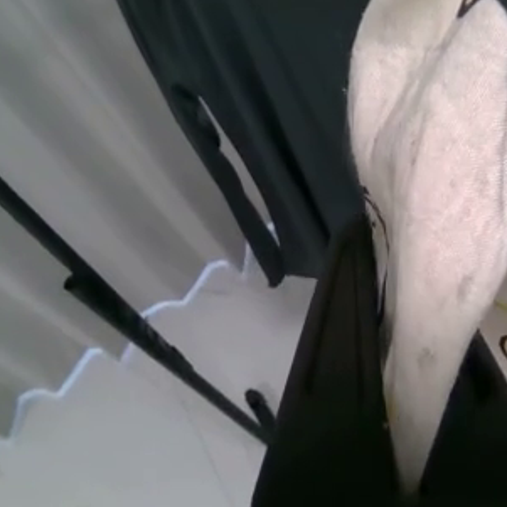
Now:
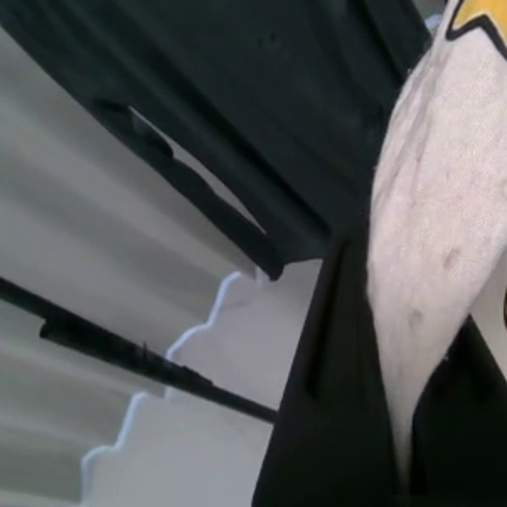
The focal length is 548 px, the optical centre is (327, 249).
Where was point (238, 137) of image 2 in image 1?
[290, 154]
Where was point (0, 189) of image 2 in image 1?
[33, 121]
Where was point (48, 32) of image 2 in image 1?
[155, 13]
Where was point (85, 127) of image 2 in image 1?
[131, 86]
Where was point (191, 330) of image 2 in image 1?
[163, 304]
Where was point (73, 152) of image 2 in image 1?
[112, 106]
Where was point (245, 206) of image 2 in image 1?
[269, 213]
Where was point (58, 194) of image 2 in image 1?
[84, 141]
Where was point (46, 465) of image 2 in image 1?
out of view
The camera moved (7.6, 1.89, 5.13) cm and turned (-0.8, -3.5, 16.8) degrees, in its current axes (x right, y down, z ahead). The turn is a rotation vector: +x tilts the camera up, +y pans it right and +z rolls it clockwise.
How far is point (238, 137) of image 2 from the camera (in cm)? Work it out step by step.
Match in image 1: (290, 154)
Lens distortion: small
Corrected for the turn = (290, 154) rotated by (0.8, 3.5, -16.8) degrees = (296, 156)
Disparity in x = 296 − 238 = 58 px
Pixels from centre = 296 − 327 = -31 px
Depth = (focal length × move right − pixels from centre × move ahead) ÷ disparity = (548 × 7.6 − (-31) × 5.13) ÷ 58 = (4164.8 − (-159.03)) ÷ 58 = 4323.83 ÷ 58 = 74.5 cm
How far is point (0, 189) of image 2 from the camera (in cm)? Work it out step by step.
Match in image 1: (33, 121)
Lens distortion: small
Corrected for the turn = (33, 121) rotated by (0.8, 3.5, -16.8) degrees = (49, 200)
Disparity in x = 49 − 0 = 49 px
Pixels from centre = 49 − 327 = -278 px
Depth = (focal length × move right − pixels from centre × move ahead) ÷ disparity = (548 × 7.6 − (-278) × 5.13) ÷ 49 = (4164.8 − (-1426.14)) ÷ 49 = 5590.94 ÷ 49 = 114.1 cm
